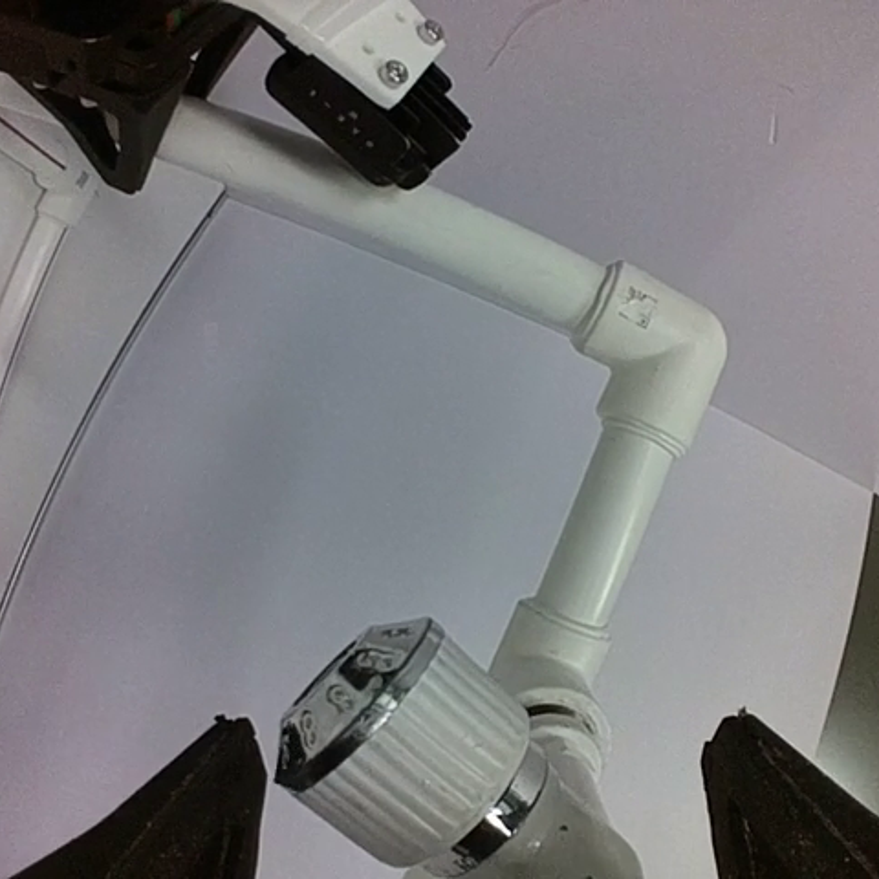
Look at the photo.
Range to the white faucet at <414, 742>? Spell it out. Answer: three inches
